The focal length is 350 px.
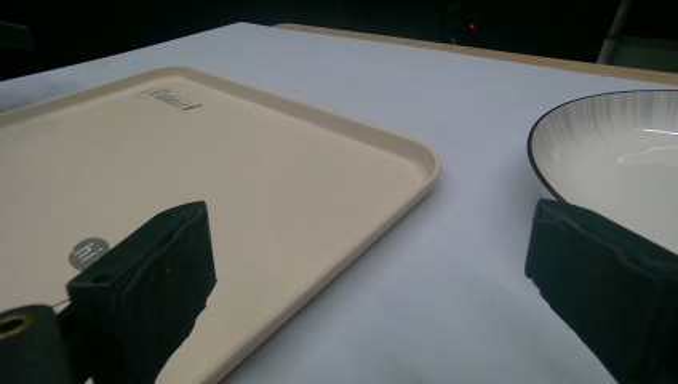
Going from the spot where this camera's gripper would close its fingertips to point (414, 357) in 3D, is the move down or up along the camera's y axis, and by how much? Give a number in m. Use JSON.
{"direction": "down", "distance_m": 0.056}

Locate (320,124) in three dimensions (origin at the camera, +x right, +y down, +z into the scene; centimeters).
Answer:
(-1.4, -5.4, 27.7)

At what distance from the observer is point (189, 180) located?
0.766 ft

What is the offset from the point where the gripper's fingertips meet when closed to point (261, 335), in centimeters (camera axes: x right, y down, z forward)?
(-3.8, 4.8, 1.9)

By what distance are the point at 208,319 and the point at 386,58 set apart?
14.23 inches

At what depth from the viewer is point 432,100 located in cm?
31.3

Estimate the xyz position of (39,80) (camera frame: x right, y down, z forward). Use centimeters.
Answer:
(-39.2, -14.5, 45.3)

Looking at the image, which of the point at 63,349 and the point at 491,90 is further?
the point at 491,90

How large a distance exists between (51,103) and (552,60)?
0.564 metres

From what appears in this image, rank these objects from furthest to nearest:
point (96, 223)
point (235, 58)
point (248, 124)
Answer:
point (235, 58), point (248, 124), point (96, 223)

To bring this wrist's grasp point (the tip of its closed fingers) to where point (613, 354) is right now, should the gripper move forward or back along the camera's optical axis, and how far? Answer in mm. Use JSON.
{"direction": "back", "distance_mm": 45}

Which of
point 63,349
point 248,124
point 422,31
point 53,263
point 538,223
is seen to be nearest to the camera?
point 63,349

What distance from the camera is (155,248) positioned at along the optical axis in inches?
2.57

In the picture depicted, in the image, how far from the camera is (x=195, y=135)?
0.941 ft

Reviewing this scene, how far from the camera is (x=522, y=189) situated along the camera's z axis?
8.05 inches

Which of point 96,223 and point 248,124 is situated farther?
point 248,124

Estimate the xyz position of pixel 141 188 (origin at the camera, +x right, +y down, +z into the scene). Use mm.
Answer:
(-132, -2, 231)

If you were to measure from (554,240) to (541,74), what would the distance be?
12.76 inches

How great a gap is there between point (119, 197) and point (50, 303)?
0.268ft

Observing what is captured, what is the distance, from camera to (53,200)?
227 millimetres

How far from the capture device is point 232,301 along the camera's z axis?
151 millimetres

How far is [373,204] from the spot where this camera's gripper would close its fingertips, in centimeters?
8.5

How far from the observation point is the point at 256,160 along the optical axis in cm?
24.6

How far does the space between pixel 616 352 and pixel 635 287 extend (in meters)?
0.015

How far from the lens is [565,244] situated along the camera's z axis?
77 millimetres

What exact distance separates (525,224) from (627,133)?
0.350 ft

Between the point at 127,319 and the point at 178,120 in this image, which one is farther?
the point at 178,120
